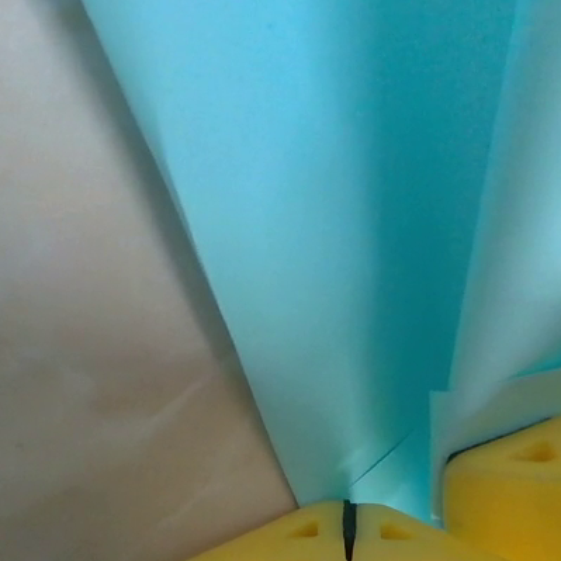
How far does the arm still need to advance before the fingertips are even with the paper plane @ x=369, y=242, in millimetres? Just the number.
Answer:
16
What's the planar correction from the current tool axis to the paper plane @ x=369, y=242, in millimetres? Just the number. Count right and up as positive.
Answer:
[3, 46]
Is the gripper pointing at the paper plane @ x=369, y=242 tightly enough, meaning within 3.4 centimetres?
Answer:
no
